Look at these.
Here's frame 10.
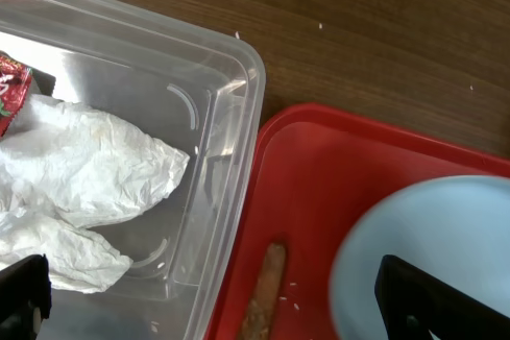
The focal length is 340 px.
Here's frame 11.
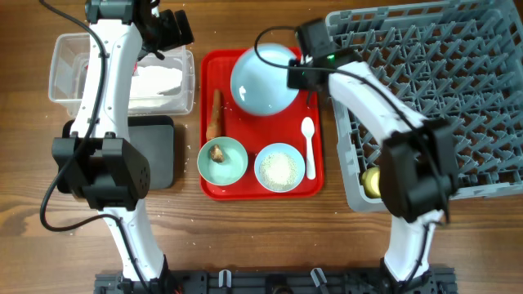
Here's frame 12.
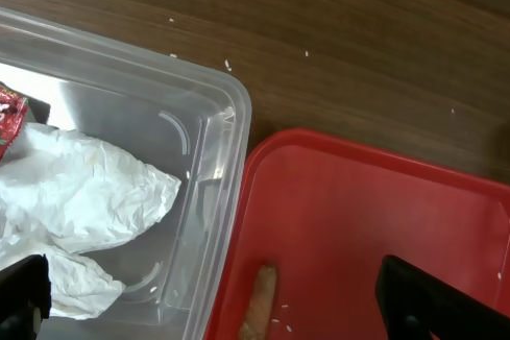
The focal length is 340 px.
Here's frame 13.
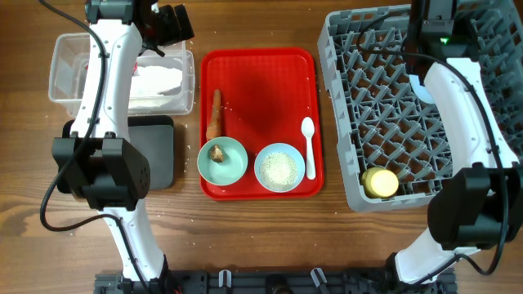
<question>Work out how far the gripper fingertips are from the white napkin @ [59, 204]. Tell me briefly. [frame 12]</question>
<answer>Straight-line range from the fingertips to the white napkin @ [59, 204]: 17.4 centimeters.</answer>
